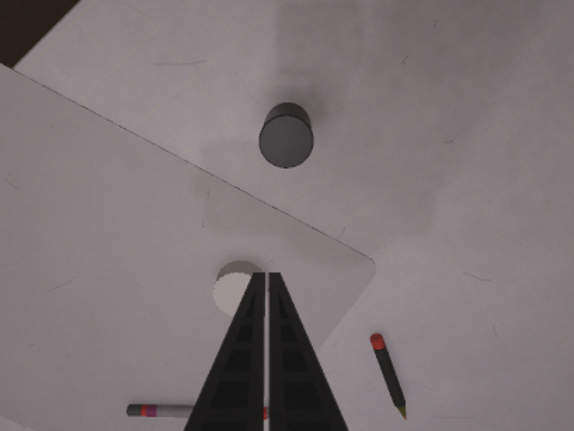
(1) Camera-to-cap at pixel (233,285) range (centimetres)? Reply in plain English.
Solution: 29 centimetres, roughly.
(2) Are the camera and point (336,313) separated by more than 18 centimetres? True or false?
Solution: true
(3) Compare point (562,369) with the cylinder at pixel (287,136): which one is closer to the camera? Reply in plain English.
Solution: The cylinder at pixel (287,136) is closer to the camera.
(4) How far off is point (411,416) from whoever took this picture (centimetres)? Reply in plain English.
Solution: It's roughly 36 centimetres from the lens.
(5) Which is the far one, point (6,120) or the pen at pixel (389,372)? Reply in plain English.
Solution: It would be the pen at pixel (389,372).
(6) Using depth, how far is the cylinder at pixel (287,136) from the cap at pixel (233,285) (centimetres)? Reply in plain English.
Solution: Roughly 12 centimetres.
